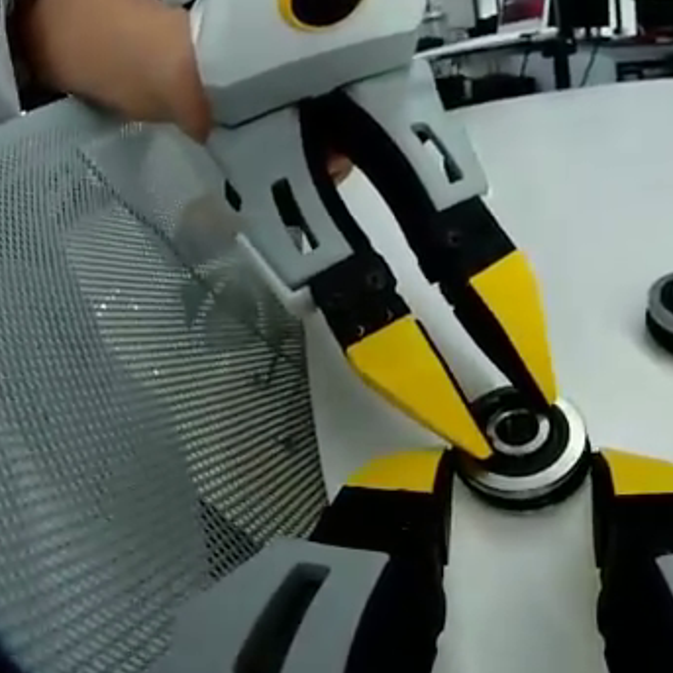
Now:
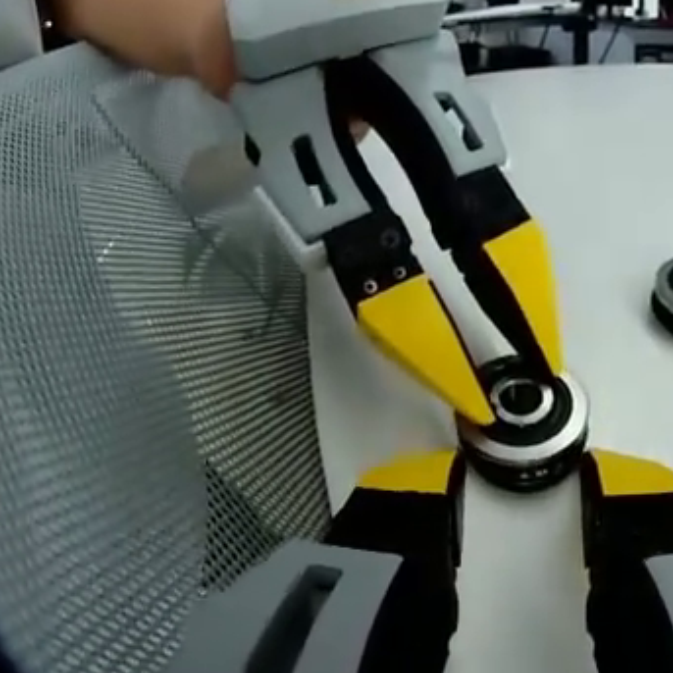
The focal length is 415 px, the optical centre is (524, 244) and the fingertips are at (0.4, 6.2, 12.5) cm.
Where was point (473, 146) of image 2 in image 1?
[454, 177]
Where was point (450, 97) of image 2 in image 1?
[427, 128]
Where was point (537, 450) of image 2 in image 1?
[537, 479]
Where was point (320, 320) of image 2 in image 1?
[319, 364]
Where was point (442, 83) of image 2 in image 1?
[418, 114]
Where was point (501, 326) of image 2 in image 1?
[494, 358]
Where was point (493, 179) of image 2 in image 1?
[476, 210]
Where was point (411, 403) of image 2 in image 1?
[411, 438]
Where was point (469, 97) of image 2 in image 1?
[447, 127]
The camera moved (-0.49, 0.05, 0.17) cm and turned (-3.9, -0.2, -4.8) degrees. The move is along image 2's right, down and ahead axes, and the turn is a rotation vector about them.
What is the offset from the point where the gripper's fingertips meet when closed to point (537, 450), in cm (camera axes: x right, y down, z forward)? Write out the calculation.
Match in image 1: (537, 479)
Lens distortion: too large to triangulate
Depth ≈ 10.8 cm
Right of the camera ≈ 0.4 cm
Down from the camera ≈ 5.8 cm
From the fingertips = (right, down, depth) - fingertips = (0.4, 5.8, 10.8) - (0.4, 6.2, 12.5) = (0.0, -0.4, -1.7) cm
Would the fingertips close on that exact spot? yes
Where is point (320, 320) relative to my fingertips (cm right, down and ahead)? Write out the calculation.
Match in image 1: (319, 364)
Lens distortion: too large to triangulate
Depth ≈ 17.5 cm
Right of the camera ≈ -9.5 cm
Down from the camera ≈ 3.5 cm
From the fingertips = (right, down, depth) - fingertips = (-9.5, 3.5, 17.5) - (0.4, 6.2, 12.5) = (-9.9, -2.7, 5.0) cm
Would the fingertips close on that exact spot? no
